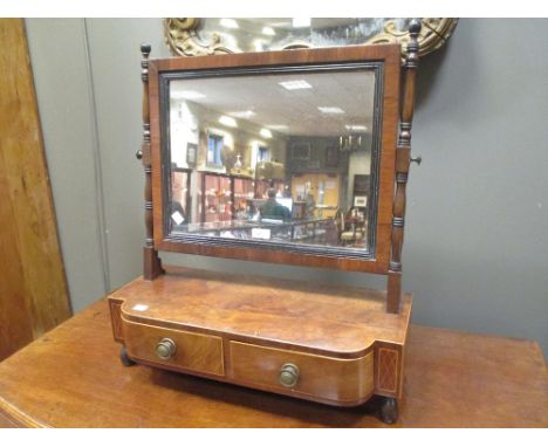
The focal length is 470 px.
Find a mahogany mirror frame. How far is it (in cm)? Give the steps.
Location: (385, 177)
Endpoints: (144, 170), (409, 149)
Size in pixels = √((409 - 144)² + (170 - 149)²) = 266 px
Actual size ≈ 42.3 cm
Distance from the camera = focal length × actual size / size in pixels = 470 × 42.3 / 266 = 74.7 cm
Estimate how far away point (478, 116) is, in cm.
91.1
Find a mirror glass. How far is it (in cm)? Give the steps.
Location: (274, 157)
Endpoints: (164, 157), (377, 157)
Size in pixels = 377 - 164 = 213 px
Actual size ≈ 37.3 cm
Distance from the camera = focal length × actual size / size in pixels = 470 × 37.3 / 213 = 82.3 cm
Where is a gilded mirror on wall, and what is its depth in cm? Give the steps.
Location: (295, 34)
Endpoints: (166, 36), (452, 29)
Size in pixels = √((452 - 166)² + (36 - 29)²) = 286 px
Actual size ≈ 57.2 cm
Distance from the camera = focal length × actual size / size in pixels = 470 × 57.2 / 286 = 94.0 cm
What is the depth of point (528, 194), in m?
0.908
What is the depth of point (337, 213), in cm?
79.7
